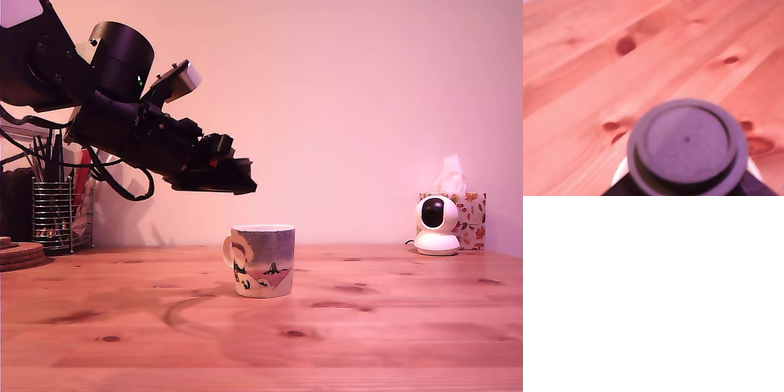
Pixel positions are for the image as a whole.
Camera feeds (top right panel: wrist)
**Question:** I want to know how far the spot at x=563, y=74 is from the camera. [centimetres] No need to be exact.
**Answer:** 40 cm

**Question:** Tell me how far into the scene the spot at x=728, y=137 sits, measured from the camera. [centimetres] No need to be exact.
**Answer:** 10 cm

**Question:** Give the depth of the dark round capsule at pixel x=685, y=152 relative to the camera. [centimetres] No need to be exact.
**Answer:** 9 cm

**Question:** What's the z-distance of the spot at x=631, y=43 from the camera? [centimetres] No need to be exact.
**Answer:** 44 cm

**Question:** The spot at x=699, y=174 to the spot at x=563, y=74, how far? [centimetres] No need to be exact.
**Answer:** 34 cm

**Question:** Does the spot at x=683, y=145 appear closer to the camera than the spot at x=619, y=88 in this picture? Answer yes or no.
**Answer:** Yes

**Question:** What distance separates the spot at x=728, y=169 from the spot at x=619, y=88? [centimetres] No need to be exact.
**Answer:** 29 cm

